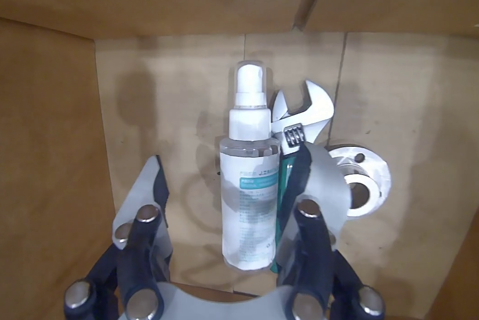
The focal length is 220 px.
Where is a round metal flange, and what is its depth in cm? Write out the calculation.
Position in the image: (366, 172)
Opposite edges: (354, 146), (374, 211)
Size in the image = √((374 - 354)² + (211 - 146)²) = 68 px
True size ≈ 4.3 cm
Depth = focal length × true size / size in the image = 220 × 4.3 / 68 = 13.9 cm
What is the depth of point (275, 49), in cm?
14.2
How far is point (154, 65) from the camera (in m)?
0.161
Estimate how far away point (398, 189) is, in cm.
15.2
